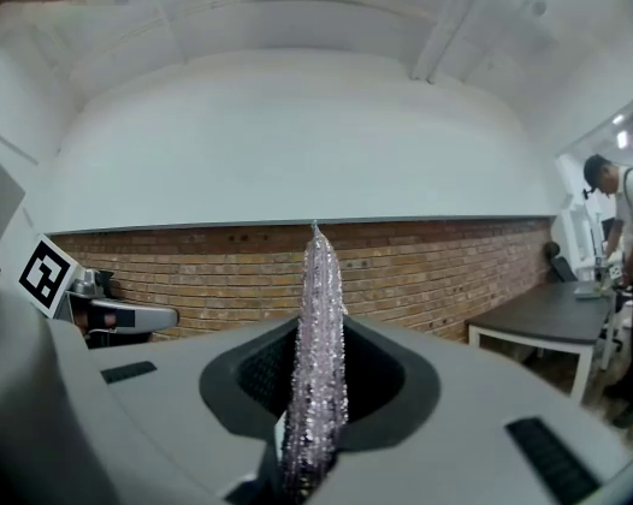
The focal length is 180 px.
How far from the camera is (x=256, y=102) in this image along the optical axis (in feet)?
2.94

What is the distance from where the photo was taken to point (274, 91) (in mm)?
917

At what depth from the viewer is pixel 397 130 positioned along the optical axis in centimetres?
94.4

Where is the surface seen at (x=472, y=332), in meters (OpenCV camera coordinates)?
(0.978, 0.544, 0.912)

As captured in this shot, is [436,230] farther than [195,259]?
Yes

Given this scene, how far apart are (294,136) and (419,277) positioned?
1.09 m

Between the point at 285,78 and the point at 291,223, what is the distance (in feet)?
3.55

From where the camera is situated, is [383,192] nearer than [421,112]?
Yes

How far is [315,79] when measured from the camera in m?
0.96

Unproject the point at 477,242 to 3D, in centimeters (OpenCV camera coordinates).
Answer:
(115.2, -4.0, 104.7)

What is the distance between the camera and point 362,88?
38.45 inches

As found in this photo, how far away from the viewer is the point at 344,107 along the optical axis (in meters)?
0.94

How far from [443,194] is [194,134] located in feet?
5.10

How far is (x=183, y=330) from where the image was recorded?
870 mm

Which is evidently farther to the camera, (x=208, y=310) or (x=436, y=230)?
(x=436, y=230)

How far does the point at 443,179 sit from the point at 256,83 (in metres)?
1.42

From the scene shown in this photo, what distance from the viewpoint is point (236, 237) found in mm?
950

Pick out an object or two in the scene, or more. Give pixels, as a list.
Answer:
- scrubber (315, 357)
